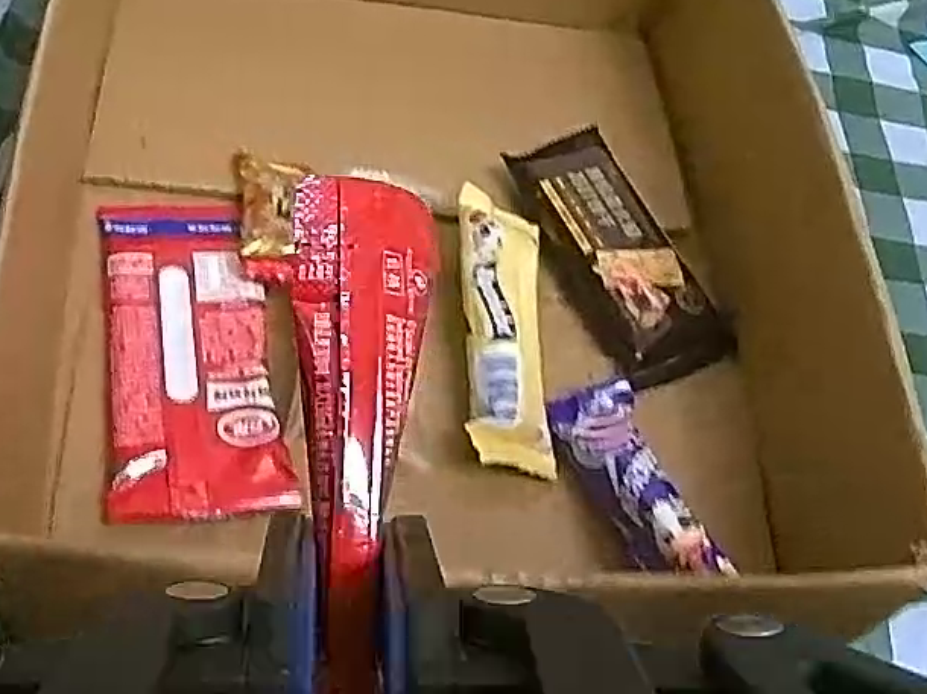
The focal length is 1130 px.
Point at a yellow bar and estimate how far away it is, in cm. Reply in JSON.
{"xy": [505, 353], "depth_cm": 39.2}
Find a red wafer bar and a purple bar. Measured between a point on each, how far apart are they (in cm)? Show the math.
Red wafer bar: at (187, 360), depth: about 38.8 cm
Purple bar: at (635, 474), depth: about 36.4 cm
Offset in the image plane: about 15.6 cm
Depth offset = 38.8 - 36.4 = 2.4 cm
Total distance = sqrt(offset in the image plane^2 + depth offset^2) = sqrt(15.6^2 + 2.4^2) = 15.8 cm
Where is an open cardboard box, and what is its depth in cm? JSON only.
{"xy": [780, 223], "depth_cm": 40.4}
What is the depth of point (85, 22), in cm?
41.9
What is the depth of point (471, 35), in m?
0.526
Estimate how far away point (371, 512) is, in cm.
14.1
